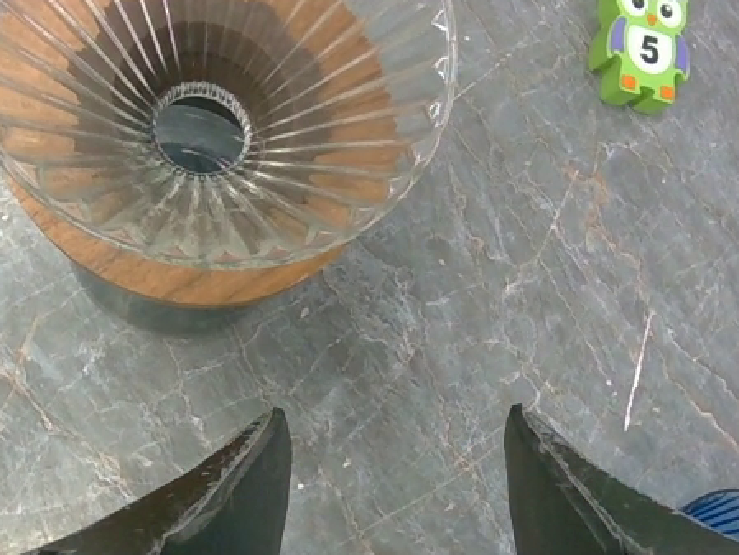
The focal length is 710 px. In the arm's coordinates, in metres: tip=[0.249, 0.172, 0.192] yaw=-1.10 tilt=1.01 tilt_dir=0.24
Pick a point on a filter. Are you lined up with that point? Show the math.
Filter: at (201, 89)
Spot straight below the gripper: (260, 414)
Offset right in the picture ≈ -0.038 m
Offset up in the picture ≈ 0.090 m
Picture right, in the arm's axes = (cos(yaw), sin(yaw)) = (cos(-1.10), sin(-1.10)) = (0.454, -0.891)
Picture up, in the arm's axes = (-sin(yaw), cos(yaw)) = (0.891, 0.454)
Move = offset right · picture right + offset up · picture up = -0.038 · (0.454, -0.891) + 0.090 · (0.891, 0.454) = (0.063, 0.075) m
New position = tip + move = (0.249, 0.172) + (0.063, 0.075) = (0.312, 0.247) m
Distance to move = √(0.063² + 0.075²) = 0.098 m
Lined up (within 0.02 m)? 0.098 ≥ 0.02, so no
